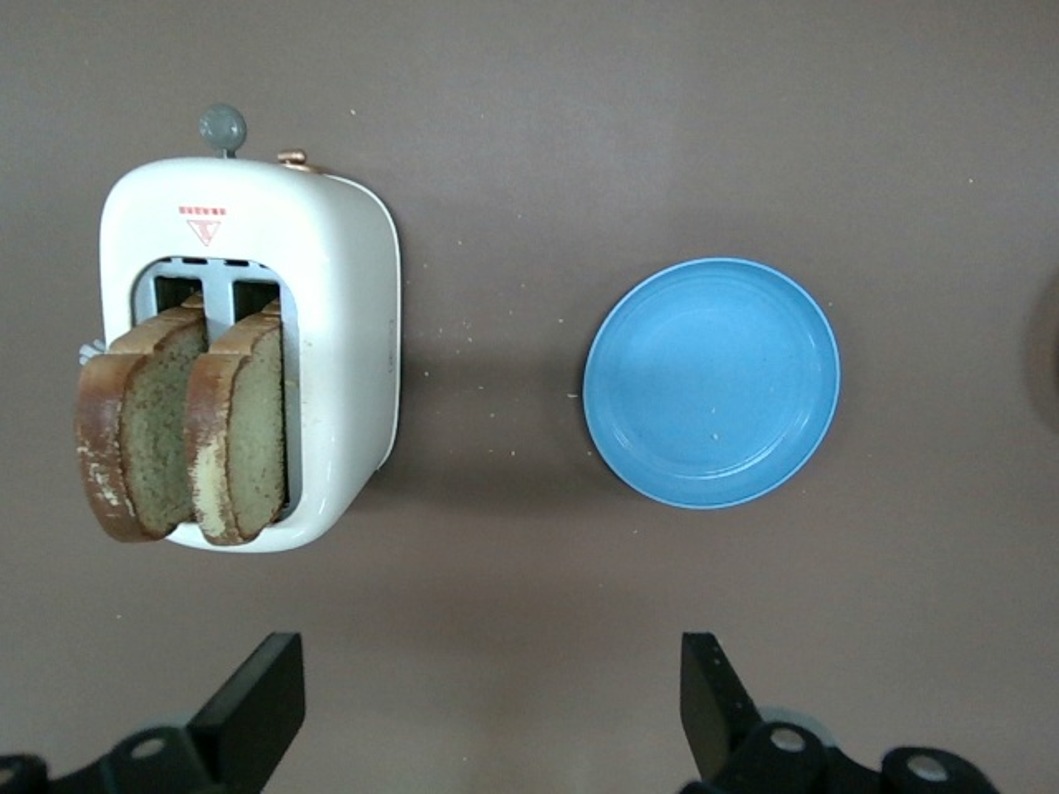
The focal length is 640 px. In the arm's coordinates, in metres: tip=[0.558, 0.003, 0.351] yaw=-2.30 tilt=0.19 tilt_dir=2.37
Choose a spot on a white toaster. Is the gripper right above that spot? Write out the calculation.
White toaster: at (244, 232)
Spot straight below the gripper: (524, 358)
Error right in the image ~ -0.139 m
Error up in the image ~ 0.103 m
Image right, in the arm's axes = (cos(yaw), sin(yaw)) = (cos(-2.30), sin(-2.30)) = (-0.666, -0.746)
Image up, in the arm's axes = (-sin(yaw), cos(yaw)) = (0.746, -0.666)
Move = error right * image right + error up * image up = -0.139 * (-0.666, -0.746) + 0.103 * (0.746, -0.666) = (0.169, 0.035) m
New position = tip + move = (0.558, 0.003) + (0.169, 0.035) = (0.727, 0.038) m
Length of the move = sqrt(0.169**2 + 0.035**2) = 0.173 m
Lined up (within 0.02 m)? 0.173 >= 0.02, so no
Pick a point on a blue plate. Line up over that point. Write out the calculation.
Blue plate: at (712, 373)
Spot straight below the gripper: (524, 358)
Error right in the image ~ 0.149 m
Error up in the image ~ -0.015 m
Image right, in the arm's axes = (cos(yaw), sin(yaw)) = (cos(-2.30), sin(-2.30)) = (-0.666, -0.746)
Image up, in the arm's axes = (-sin(yaw), cos(yaw)) = (0.746, -0.666)
Move = error right * image right + error up * image up = 0.149 * (-0.666, -0.746) + (-0.015) * (0.746, -0.666) = (-0.110, -0.101) m
New position = tip + move = (0.558, 0.003) + (-0.110, -0.101) = (0.448, -0.098) m
Length of the move = sqrt((-0.110)**2 + (-0.101)**2) = 0.149 m
Lined up before the move (within 0.02 m)? 0.149 >= 0.02, so no
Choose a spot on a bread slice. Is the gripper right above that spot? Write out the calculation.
Bread slice: at (129, 387)
Spot straight below the gripper: (524, 358)
Error right in the image ~ -0.171 m
Error up in the image ~ 0.038 m (measured parallel to the ground, though from here the point appears below the landing spot)
Image right, in the arm's axes = (cos(yaw), sin(yaw)) = (cos(-2.30), sin(-2.30)) = (-0.666, -0.746)
Image up, in the arm's axes = (-sin(yaw), cos(yaw)) = (0.746, -0.666)
Move = error right * image right + error up * image up = -0.171 * (-0.666, -0.746) + 0.038 * (0.746, -0.666) = (0.142, 0.102) m
New position = tip + move = (0.558, 0.003) + (0.142, 0.102) = (0.700, 0.105) m
Length of the move = sqrt(0.142**2 + 0.102**2) = 0.175 m
Lined up (within 0.02 m)? 0.175 >= 0.02, so no
